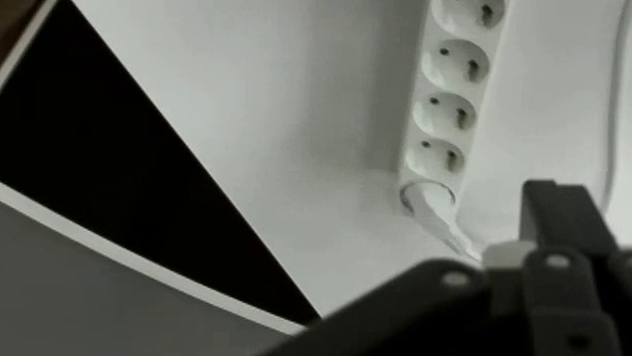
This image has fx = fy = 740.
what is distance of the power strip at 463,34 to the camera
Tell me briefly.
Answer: The power strip at 463,34 sits about 16.2 inches away.
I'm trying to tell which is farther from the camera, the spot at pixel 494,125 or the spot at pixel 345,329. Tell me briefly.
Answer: That would be the spot at pixel 494,125.
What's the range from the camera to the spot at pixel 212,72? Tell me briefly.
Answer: 20.6 inches from the camera.
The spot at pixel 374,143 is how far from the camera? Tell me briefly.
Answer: The depth is 21.5 inches.
